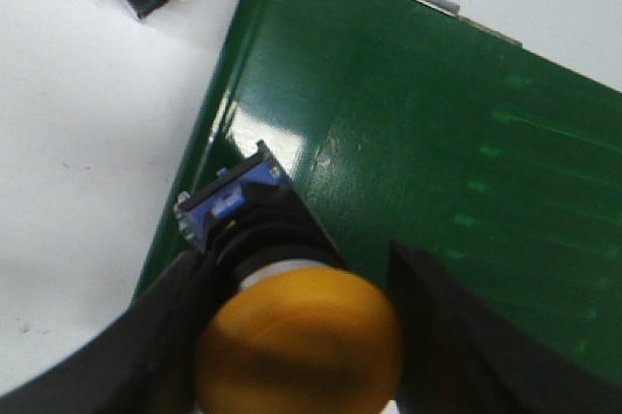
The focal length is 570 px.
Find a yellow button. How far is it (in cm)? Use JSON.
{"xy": [300, 358], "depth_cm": 9.9}
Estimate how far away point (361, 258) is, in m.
0.223
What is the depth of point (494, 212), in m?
0.236
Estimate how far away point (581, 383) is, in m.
0.072
